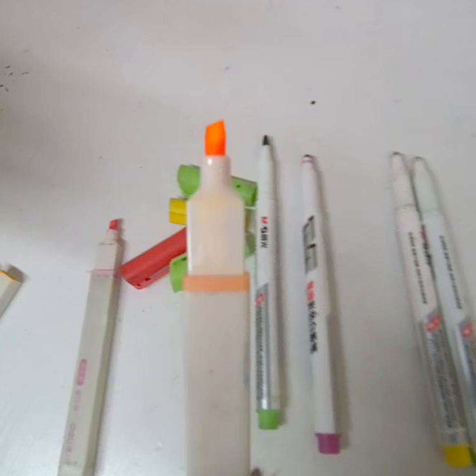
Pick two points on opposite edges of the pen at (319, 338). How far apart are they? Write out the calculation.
Actual size ≈ 13.0 cm
Edges: (306, 155), (328, 453)
Size in pixels = sqrt((328 - 306)^2 + (453 - 155)^2) = 299 px
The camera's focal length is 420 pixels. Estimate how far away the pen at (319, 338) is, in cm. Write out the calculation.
Distance from the camera = focal length * actual size / size in pixels = 420 * 13.0 / 299 = 18.3 cm
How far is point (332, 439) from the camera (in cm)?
17.4
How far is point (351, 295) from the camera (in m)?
0.20
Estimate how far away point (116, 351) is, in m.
0.21
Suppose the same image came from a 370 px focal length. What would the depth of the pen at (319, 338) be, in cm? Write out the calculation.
Distance from the camera = focal length * actual size / size in pixels = 370 * 13.0 / 299 = 16.1 cm
